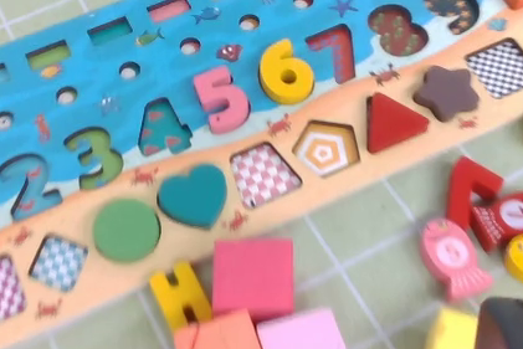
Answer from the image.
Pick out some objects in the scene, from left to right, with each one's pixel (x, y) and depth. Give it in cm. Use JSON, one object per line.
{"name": "yellow block", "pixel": [186, 292], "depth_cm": 36.4}
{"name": "green heart piece", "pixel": [196, 199], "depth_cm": 38.7}
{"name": "red toy fish", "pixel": [227, 52], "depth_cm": 44.0}
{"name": "pink block", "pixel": [254, 276], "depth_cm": 34.2}
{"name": "yellow number six", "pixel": [287, 78], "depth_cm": 43.1}
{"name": "red triangle piece", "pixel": [390, 123], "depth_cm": 40.9}
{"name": "pink toy fish", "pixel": [449, 253], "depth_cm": 36.7}

